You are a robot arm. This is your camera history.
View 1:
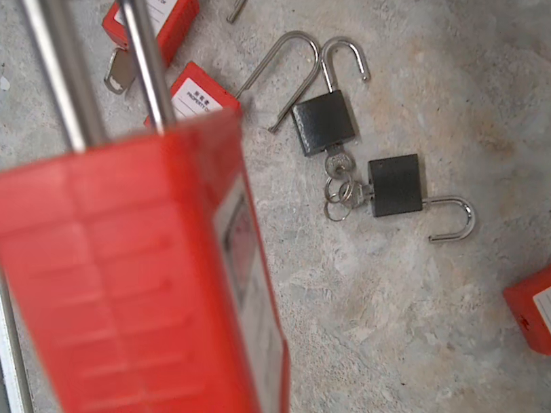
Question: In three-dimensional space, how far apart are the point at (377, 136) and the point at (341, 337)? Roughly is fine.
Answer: 12 cm

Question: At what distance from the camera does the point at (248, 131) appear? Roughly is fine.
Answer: 29 cm

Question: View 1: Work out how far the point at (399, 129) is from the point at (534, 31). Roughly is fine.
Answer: 10 cm

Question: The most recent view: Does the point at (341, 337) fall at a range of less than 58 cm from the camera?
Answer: Yes

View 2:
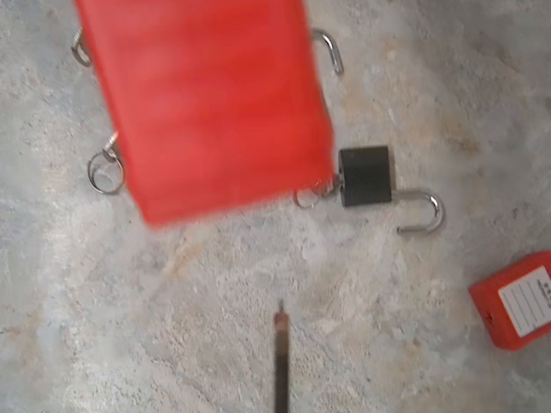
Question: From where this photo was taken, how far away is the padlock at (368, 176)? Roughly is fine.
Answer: 27 cm

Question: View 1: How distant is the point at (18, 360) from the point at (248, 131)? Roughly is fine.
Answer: 20 cm

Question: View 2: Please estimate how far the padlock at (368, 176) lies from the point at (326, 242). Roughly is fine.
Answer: 4 cm

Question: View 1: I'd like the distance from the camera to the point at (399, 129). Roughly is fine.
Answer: 29 cm

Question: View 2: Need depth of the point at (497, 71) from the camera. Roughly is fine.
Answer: 30 cm

